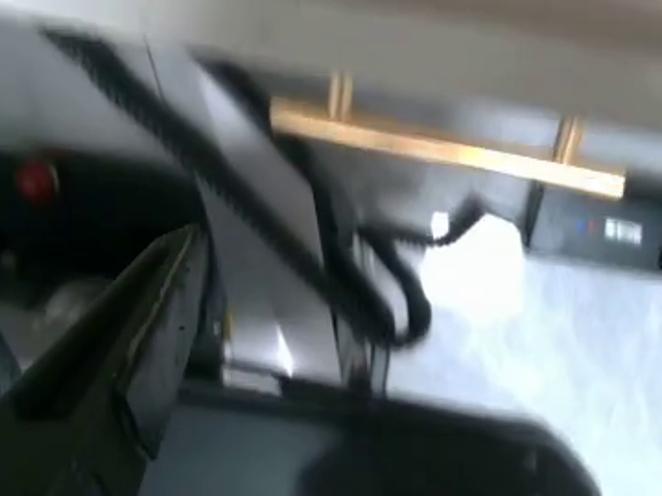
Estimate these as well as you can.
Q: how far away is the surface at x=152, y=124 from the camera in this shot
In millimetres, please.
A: 455mm
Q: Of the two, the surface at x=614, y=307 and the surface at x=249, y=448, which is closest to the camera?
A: The surface at x=249, y=448
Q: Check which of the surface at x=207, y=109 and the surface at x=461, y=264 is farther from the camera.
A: The surface at x=461, y=264
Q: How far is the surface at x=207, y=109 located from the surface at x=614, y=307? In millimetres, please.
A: 557mm
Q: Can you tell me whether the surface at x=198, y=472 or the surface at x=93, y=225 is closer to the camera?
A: The surface at x=198, y=472
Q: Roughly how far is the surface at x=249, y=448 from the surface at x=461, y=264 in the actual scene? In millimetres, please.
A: 504mm
